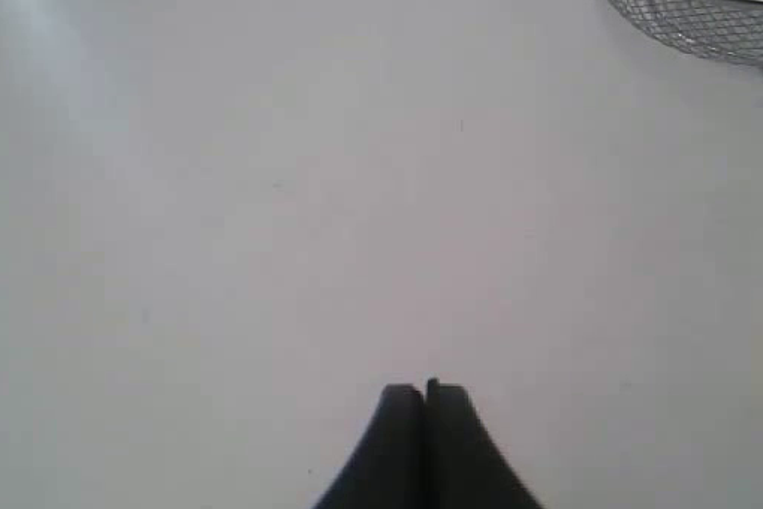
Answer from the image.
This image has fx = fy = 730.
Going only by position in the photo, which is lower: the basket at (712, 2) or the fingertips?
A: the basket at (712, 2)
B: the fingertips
B
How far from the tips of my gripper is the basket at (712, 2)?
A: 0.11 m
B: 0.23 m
B
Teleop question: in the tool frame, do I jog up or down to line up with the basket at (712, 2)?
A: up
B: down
A
